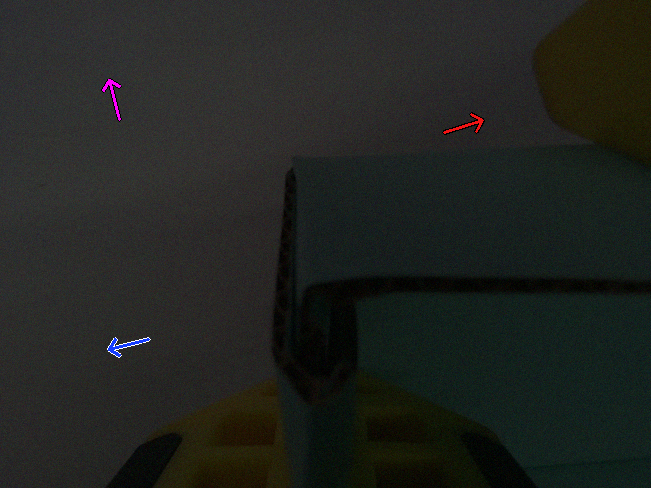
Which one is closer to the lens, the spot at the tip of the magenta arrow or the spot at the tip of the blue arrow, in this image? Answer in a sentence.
Of the spot at the tip of the magenta arrow and the spot at the tip of the blue arrow, the one in front from the camera's view is the spot at the tip of the blue arrow.

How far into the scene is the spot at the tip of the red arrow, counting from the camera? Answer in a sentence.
In camera coordinates, the spot at the tip of the red arrow has a depth of 20.3 cm.

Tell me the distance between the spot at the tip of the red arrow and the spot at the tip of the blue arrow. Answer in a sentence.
The vector from the spot at the tip of the red arrow to the spot at the tip of the blue arrow has a length of 19.7 cm.

